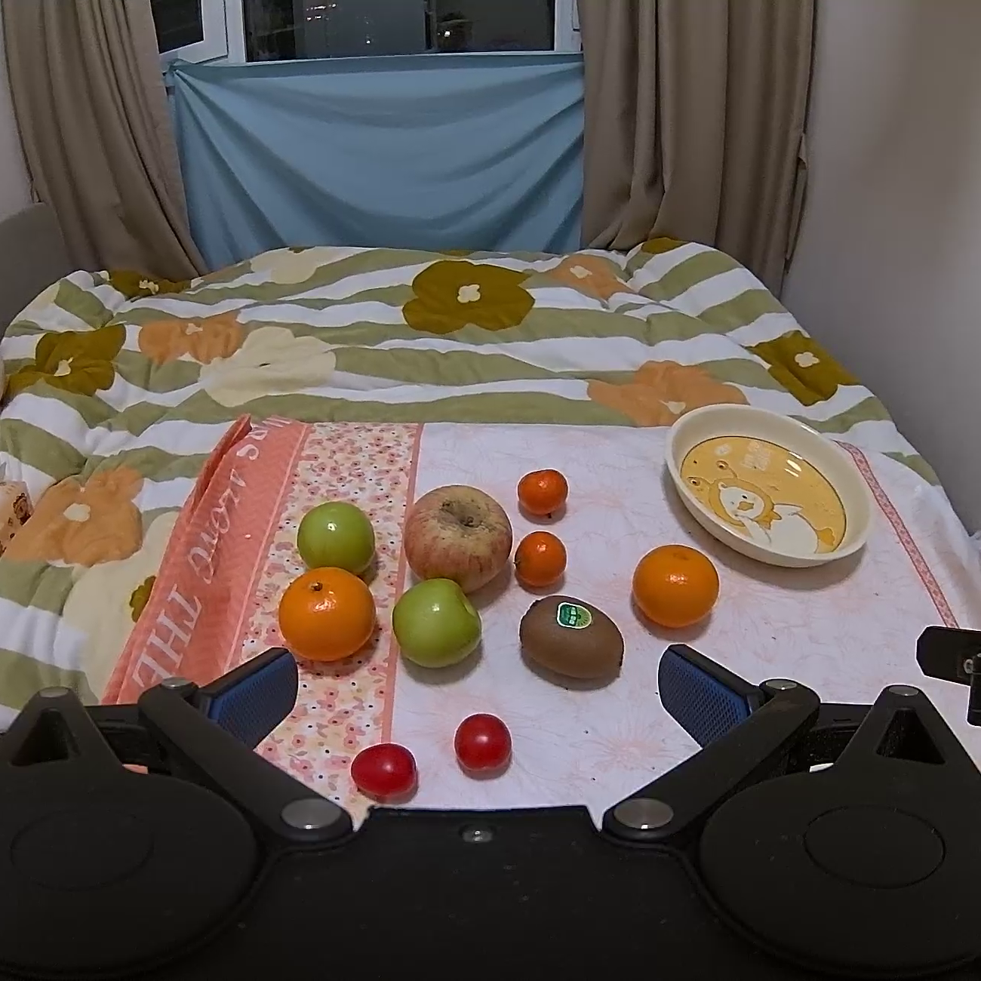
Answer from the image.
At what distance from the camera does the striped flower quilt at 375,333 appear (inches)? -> About 39.4 in.
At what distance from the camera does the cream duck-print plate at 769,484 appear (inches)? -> About 18.1 in.
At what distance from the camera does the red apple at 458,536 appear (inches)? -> About 13.6 in.
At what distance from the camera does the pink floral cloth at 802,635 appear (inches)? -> About 14.0 in.
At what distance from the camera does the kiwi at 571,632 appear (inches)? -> About 12.7 in.
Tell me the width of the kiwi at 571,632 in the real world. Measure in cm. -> About 6.6 cm.
